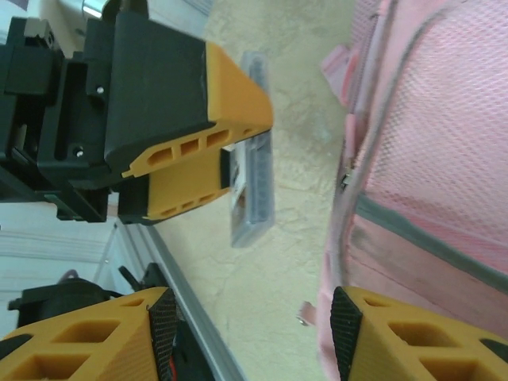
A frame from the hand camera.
<question>If the backpack at (429,159) is the target, which direction of camera turn would worsen the aim, left or right?</question>
<answer>Left.</answer>
<question>Suppose I mirror this picture across its horizontal axis. Would the backpack at (429,159) then appear on the left or right?</question>
<answer>Right.</answer>
